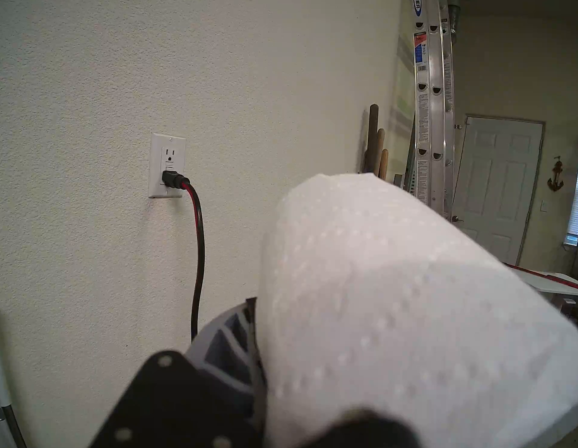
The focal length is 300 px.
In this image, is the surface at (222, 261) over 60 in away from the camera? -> No.
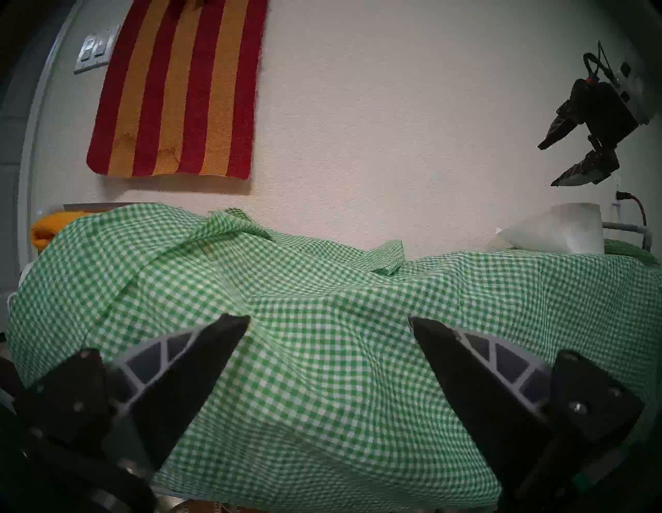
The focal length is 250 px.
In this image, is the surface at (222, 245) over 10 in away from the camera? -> No.
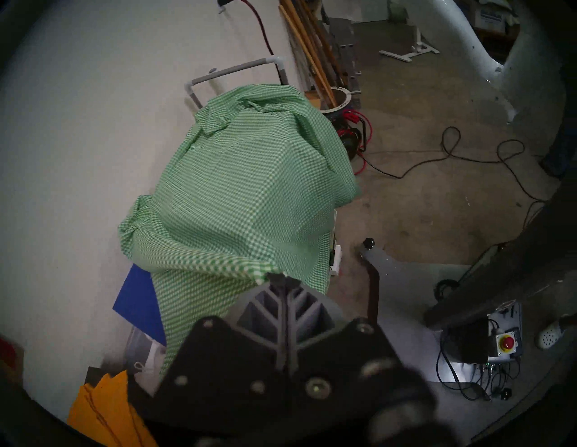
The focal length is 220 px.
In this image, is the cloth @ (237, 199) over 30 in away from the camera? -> No.
